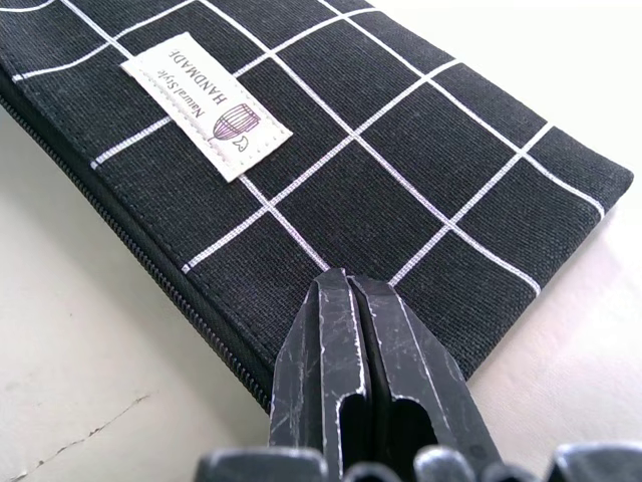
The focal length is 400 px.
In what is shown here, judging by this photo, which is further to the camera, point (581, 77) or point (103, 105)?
point (581, 77)

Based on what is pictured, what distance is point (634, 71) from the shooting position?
166mm

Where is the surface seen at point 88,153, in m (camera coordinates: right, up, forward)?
(-0.063, 0.024, 0.108)

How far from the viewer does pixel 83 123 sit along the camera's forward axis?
11.2 cm

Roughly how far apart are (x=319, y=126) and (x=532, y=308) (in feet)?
0.277

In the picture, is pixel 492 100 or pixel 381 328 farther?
pixel 492 100

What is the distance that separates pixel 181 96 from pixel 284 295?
0.224 feet

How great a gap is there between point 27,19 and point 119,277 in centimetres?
9.5

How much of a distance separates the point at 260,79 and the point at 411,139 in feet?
0.166

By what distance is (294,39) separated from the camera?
13.0 cm

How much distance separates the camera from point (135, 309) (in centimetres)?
11.4

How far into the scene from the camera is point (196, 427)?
10.1 centimetres

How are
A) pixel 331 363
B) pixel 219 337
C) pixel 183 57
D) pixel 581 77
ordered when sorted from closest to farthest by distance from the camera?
pixel 331 363
pixel 219 337
pixel 183 57
pixel 581 77

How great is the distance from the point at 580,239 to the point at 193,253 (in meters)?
0.107

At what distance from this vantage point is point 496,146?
121 millimetres

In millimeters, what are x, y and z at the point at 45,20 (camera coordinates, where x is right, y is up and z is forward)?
(-90, 74, 131)

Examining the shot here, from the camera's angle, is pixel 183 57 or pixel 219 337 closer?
pixel 219 337

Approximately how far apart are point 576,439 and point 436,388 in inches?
2.73

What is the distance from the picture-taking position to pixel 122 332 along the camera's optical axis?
11.1cm

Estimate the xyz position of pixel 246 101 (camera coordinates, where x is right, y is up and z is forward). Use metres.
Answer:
(-0.021, 0.042, 0.120)

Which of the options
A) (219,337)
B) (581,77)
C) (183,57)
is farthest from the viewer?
(581,77)

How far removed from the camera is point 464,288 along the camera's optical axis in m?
0.102

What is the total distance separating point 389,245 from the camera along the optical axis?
107 mm
